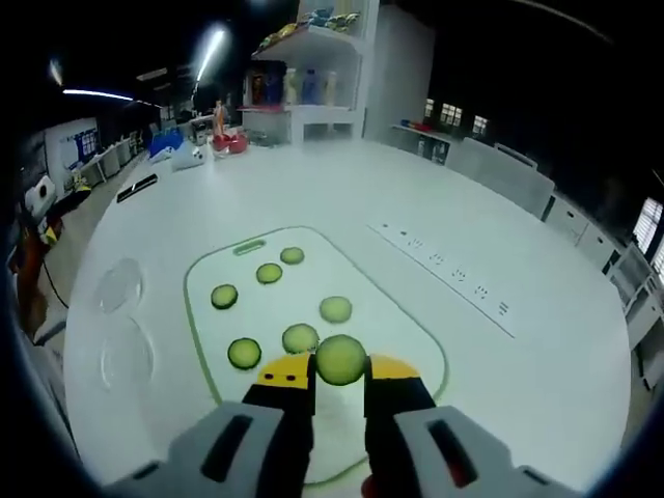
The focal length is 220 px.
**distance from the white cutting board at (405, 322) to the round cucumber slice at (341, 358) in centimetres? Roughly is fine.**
It's about 12 cm.

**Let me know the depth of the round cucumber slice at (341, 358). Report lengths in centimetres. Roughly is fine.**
Maybe 11 cm.

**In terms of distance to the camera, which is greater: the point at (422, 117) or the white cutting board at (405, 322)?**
Farther: the point at (422, 117)

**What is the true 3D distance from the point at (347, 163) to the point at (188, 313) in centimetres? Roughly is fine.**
About 57 cm.

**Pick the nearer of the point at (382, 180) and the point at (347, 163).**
That would be the point at (382, 180).

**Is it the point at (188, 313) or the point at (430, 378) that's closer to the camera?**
Going with the point at (430, 378).

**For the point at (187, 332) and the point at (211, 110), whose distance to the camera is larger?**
It's the point at (211, 110).

